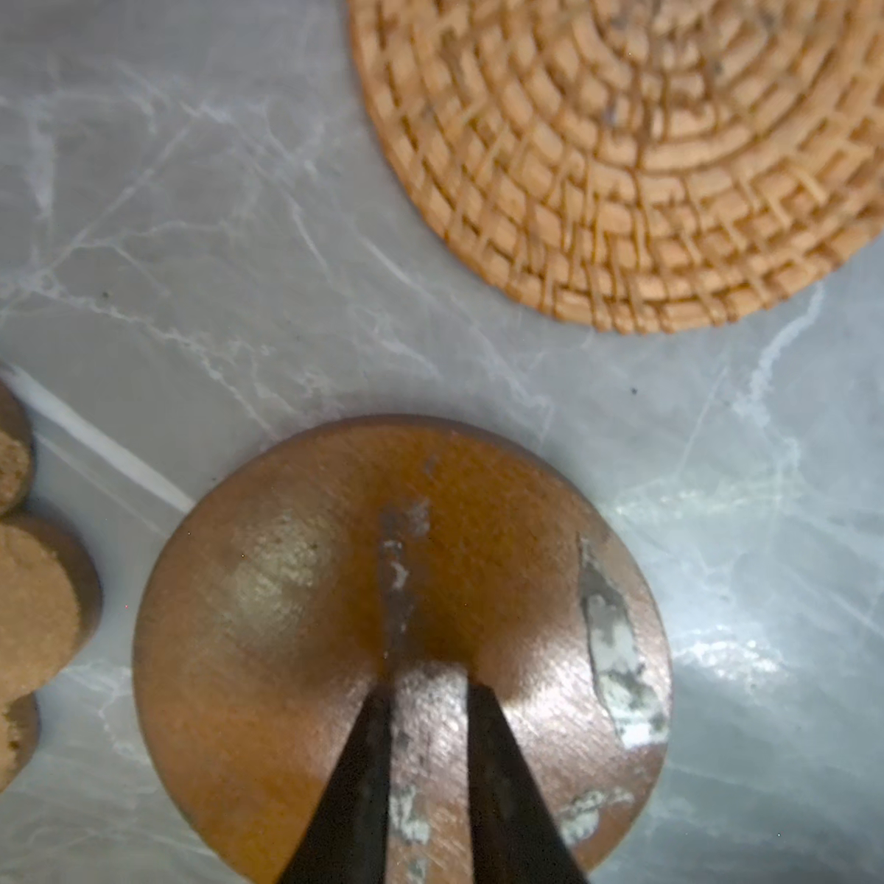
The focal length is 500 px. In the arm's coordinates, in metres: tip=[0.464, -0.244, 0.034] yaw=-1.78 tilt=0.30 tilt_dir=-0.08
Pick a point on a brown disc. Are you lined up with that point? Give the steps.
Brown disc: pixel (398, 583)
Spot straight below the gripper: (427, 699)
Error right in the image: about -0.005 m
Error up in the image: about 0.023 m
Image right, in the arm's axes = (cos(yaw), sin(yaw)) = (cos(-1.78), sin(-1.78)) = (-0.208, -0.978)
Image up, in the arm's axes = (-sin(yaw), cos(yaw)) = (0.978, -0.208)
Move = error right * image right + error up * image up = -0.005 * (-0.208, -0.978) + 0.023 * (0.978, -0.208) = (0.024, 0.000) m
New position = tip + move = (0.464, -0.244) + (0.024, 0.000) = (0.488, -0.244) m
Length of the move = sqrt(0.024^2 + 0.000^2) = 0.024 m
Lined up (within 0.02 m)? 0.024 >= 0.02, so no
